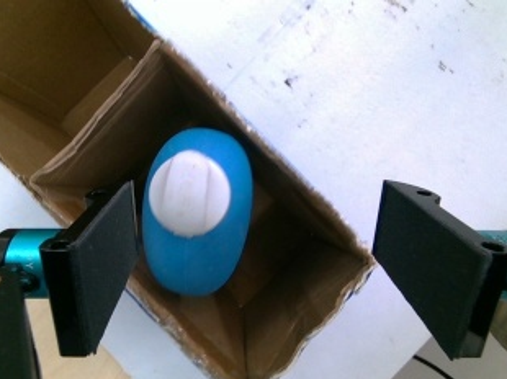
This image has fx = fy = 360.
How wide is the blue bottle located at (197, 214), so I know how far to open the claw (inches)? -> Approx. 1.9 in.
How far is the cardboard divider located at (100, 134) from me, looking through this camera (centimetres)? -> Approx. 19.4 cm.
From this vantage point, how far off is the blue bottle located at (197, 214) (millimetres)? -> Approx. 137 mm.
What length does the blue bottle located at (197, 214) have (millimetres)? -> Approx. 82 mm.
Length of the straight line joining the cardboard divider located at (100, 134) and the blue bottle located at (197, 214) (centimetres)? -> Approx. 9.1 cm.
